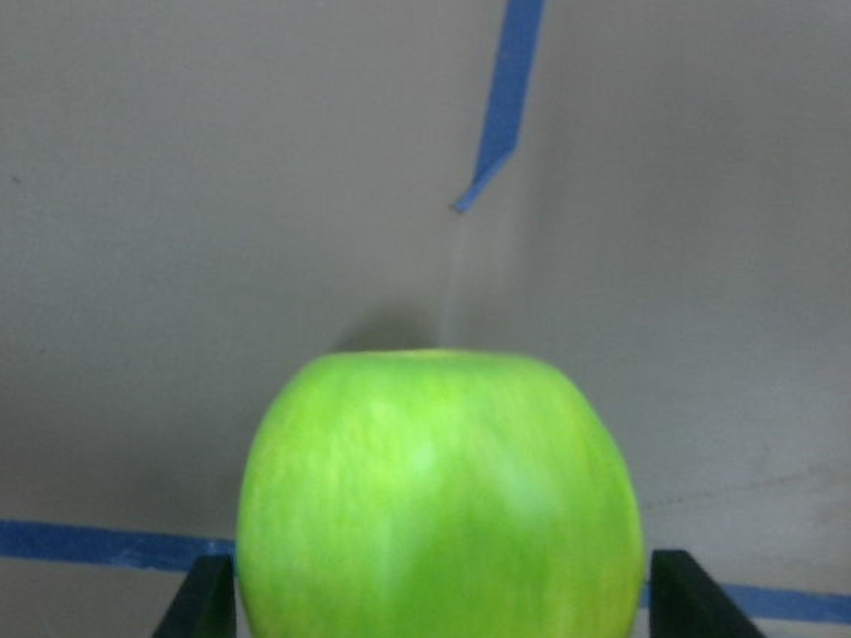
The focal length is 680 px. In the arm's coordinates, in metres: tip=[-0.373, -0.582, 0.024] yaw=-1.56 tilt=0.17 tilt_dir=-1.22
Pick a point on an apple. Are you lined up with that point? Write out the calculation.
Apple: pixel (437, 518)
Spot straight below the gripper: (437, 566)
Offset right in the image ≈ -0.006 m
Offset up in the image ≈ 0.022 m
Image right, in the arm's axes = (cos(yaw), sin(yaw)) = (cos(-1.56), sin(-1.56)) = (0.011, -1.000)
Image up, in the arm's axes = (-sin(yaw), cos(yaw)) = (1.000, 0.011)
Move = offset right × image right + offset up × image up = -0.006 × (0.011, -1.000) + 0.022 × (1.000, 0.011) = (0.022, 0.006) m
Target = tip + move = (-0.373, -0.582) + (0.022, 0.006) = (-0.351, -0.576) m
Length of the move = √(0.022² + 0.006²) = 0.023 m
Lined up (within 0.02 m)? 0.023 ≥ 0.02, so no
